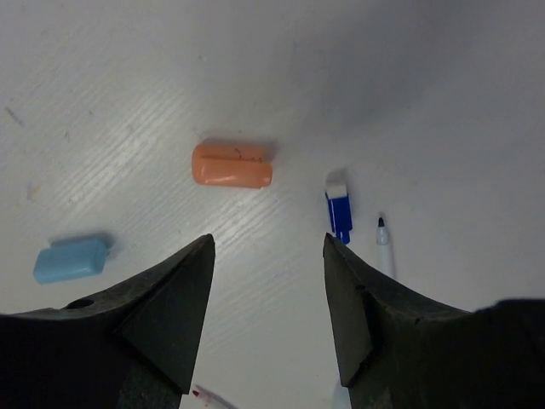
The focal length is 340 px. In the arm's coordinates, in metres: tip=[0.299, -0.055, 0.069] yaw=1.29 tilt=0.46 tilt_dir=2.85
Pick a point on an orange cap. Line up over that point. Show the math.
Orange cap: pixel (218, 164)
Where the gripper would land: (271, 191)
Error right in the picture ~ -0.028 m
Error up in the picture ~ 0.023 m
Picture right, in the arm's axes = (cos(yaw), sin(yaw)) = (cos(1.29), sin(1.29)) = (0.277, 0.961)
Picture up, in the arm's axes = (-sin(yaw), cos(yaw)) = (-0.961, 0.277)
Move = error right * picture right + error up * picture up = -0.028 * (0.277, 0.961) + 0.023 * (-0.961, 0.277) = (-0.030, -0.021) m
Goal = tip + move = (0.299, -0.055) + (-0.030, -0.021) = (0.269, -0.076) m
Distance to move = sqrt((-0.030)**2 + (-0.021)**2) = 0.037 m
Already lined up (within 0.02 m)? 0.037 >= 0.02, so no
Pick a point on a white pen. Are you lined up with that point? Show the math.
White pen: pixel (383, 233)
Where the gripper would land: (271, 191)
Error right in the picture ~ 0.073 m
Error up in the picture ~ -0.030 m
Picture right, in the arm's axes = (cos(yaw), sin(yaw)) = (cos(1.29), sin(1.29)) = (0.277, 0.961)
Picture up, in the arm's axes = (-sin(yaw), cos(yaw)) = (-0.961, 0.277)
Move = error right * picture right + error up * picture up = 0.073 * (0.277, 0.961) + (-0.030) * (-0.961, 0.277) = (0.049, 0.062) m
Goal = tip + move = (0.299, -0.055) + (0.049, 0.062) = (0.348, 0.007) m
Distance to move = sqrt(0.049**2 + 0.062**2) = 0.079 m
Lined up (within 0.02 m)? 0.079 >= 0.02, so no
